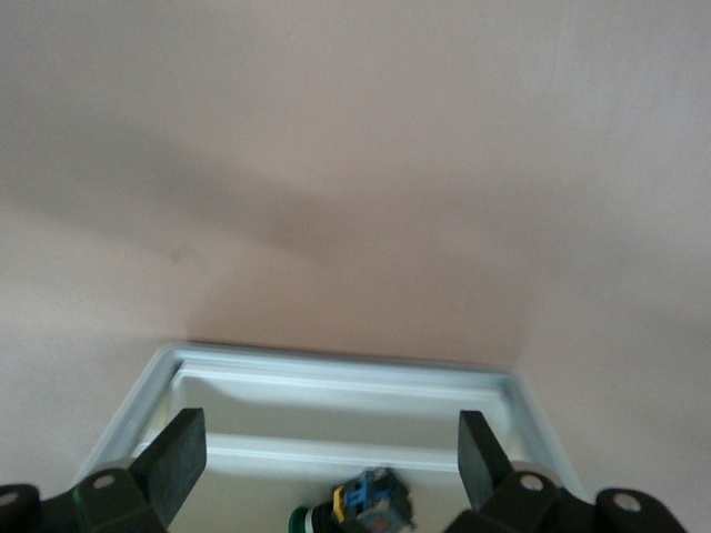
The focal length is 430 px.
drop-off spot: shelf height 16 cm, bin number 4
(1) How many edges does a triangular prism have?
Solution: A triangular prism has nine edges.
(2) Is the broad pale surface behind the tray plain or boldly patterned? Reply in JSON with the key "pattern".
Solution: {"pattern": "plain"}
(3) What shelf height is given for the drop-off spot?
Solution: 16 cm
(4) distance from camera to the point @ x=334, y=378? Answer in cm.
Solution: 33.6
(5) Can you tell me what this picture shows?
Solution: Two black gripper fingers reach over a pale rectangular tray holding a small multicoloured item, with a plain beige surface beyond it.
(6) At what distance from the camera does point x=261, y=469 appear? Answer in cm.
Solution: 28.0
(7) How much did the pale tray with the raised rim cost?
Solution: Can't tell from the photo.
